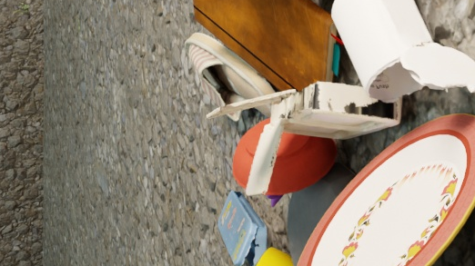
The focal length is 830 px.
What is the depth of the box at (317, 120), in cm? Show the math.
Opposite edges: (242, 185), (401, 102)
Real size across the line of sight ≈ 17.9 cm
Size in pixels = √((401 − 242)² + (185 − 102)²) = 179 px
Depth = focal length × real size ÷ size in pixels = 830 × 17.9 ÷ 179 = 83.0 cm
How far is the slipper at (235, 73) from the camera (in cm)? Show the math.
Opposite edges: (192, 33), (262, 95)
Real size across the line of sight ≈ 12.8 cm
Size in pixels = √((262 − 192)² + (95 − 33)²) = 94 px
Depth = focal length × real size ÷ size in pixels = 830 × 12.8 ÷ 94 = 113.0 cm
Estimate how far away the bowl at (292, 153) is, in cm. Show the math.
Opposite edges: (237, 143), (328, 172)
Real size across the line of sight ≈ 10.8 cm
Size in pixels = √((328 − 237)² + (172 − 143)²) = 96 px
Depth = focal length × real size ÷ size in pixels = 830 × 10.8 ÷ 96 = 93.4 cm
